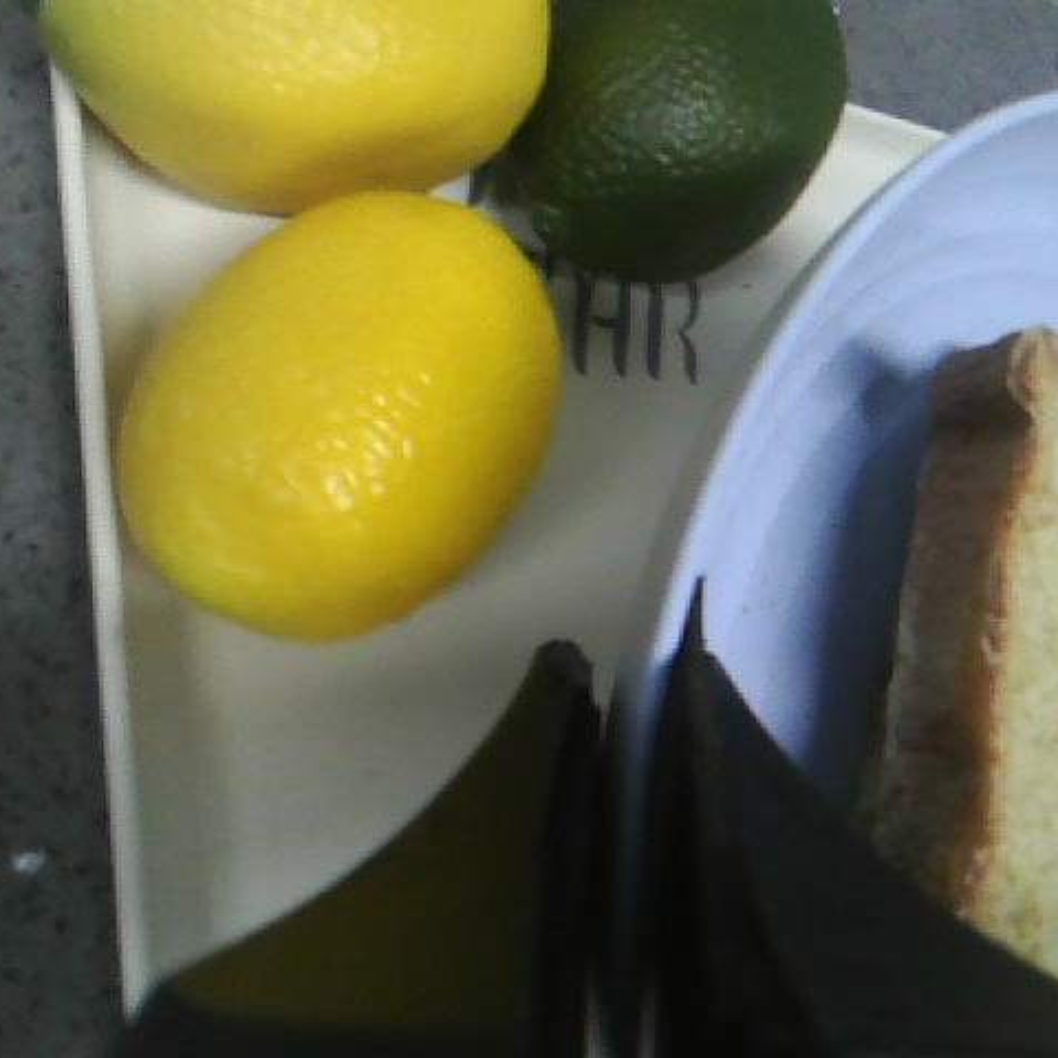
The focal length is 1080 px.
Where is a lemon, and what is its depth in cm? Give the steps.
Location: (336, 430)
Endpoints: (176, 586), (514, 248)
Size in pixels = √((514 − 176)² + (586 − 248)²) = 478 px
Physical size ≈ 7.0 cm
Distance from the camera = focal length × physical size ÷ size in pixels = 1080 × 7.0 ÷ 478 = 15.8 cm
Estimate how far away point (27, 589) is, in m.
0.161
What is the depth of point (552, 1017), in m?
0.065
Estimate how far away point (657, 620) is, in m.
0.105
